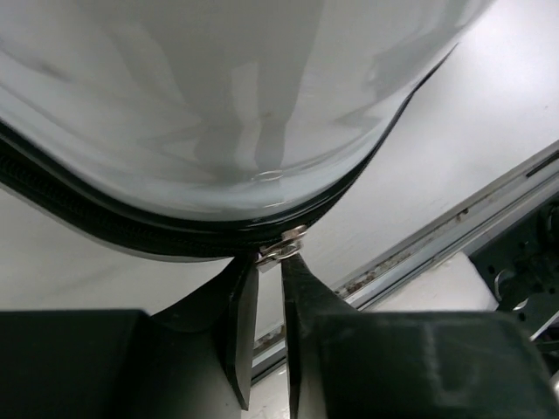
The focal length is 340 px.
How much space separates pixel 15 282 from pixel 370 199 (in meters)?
0.230

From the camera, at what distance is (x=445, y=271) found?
10.04 inches

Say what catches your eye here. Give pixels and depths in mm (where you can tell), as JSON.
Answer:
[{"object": "metal rail", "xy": [437, 240], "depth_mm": 268}, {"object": "shell", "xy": [263, 105]}]

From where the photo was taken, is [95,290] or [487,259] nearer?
[95,290]

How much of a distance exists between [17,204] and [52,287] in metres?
0.053

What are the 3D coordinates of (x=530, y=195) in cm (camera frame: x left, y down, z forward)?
(-23.0, -1.8, 31.3)

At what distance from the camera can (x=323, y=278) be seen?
23.1cm

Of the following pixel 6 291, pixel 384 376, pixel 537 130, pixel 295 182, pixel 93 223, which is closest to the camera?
pixel 384 376

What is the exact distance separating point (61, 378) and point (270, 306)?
0.629 feet

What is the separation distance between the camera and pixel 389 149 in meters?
0.275

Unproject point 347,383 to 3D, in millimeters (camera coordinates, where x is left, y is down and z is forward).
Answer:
(-6, 15, 30)

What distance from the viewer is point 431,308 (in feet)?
0.799

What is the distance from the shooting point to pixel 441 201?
27.5cm

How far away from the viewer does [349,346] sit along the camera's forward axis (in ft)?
0.103

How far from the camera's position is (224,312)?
7.7cm

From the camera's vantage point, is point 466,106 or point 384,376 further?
point 466,106

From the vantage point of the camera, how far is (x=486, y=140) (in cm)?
30.7

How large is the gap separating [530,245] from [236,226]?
273 millimetres
